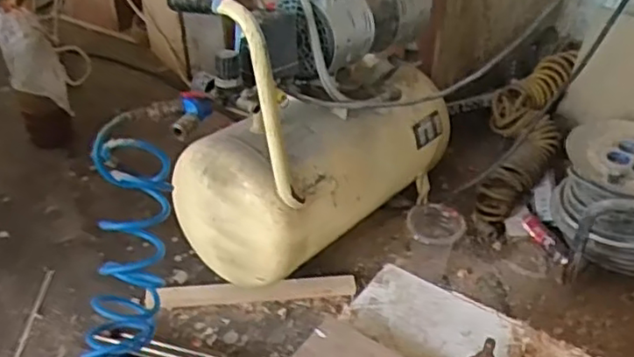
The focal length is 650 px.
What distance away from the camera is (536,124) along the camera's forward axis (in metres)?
1.165

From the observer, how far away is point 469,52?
4.231 ft

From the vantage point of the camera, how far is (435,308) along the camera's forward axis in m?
0.724

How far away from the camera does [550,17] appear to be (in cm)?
137.1

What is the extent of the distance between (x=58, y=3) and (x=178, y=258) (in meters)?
0.766

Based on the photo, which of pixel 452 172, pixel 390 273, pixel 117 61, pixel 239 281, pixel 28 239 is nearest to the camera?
pixel 390 273

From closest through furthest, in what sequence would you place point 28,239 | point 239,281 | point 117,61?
point 239,281 → point 28,239 → point 117,61

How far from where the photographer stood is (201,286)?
102.0 centimetres

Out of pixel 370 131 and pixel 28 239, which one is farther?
pixel 28 239

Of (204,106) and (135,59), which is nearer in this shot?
(204,106)

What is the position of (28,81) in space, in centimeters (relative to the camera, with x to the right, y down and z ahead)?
(-50.0, -16.8, 115.6)

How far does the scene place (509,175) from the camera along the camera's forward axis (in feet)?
3.694

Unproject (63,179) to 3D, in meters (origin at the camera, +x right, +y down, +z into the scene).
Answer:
(-0.459, 0.003, 1.203)

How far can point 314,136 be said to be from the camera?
3.041 ft

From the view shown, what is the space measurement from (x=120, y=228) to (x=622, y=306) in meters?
0.766

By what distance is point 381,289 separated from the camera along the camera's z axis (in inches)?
29.05

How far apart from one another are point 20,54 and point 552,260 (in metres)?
0.957

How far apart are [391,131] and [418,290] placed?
1.142 feet

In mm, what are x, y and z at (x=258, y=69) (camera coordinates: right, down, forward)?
(-65, -122, 736)

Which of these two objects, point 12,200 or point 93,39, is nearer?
point 12,200

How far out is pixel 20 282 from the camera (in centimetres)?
102.3

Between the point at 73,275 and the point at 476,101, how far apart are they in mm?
793

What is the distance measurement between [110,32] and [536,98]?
1.005 metres
